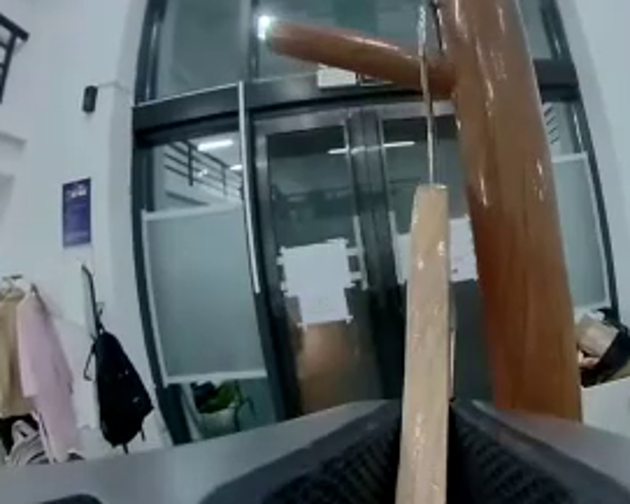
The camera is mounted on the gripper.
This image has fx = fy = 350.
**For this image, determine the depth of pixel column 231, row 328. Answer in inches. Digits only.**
107.0

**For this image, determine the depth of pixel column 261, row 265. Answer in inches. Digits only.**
103.1

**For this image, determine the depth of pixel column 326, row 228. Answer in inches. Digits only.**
100.8

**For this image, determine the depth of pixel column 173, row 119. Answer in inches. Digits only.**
108.4

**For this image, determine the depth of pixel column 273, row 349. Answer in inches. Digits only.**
101.6

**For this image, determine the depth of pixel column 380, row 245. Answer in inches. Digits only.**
97.6

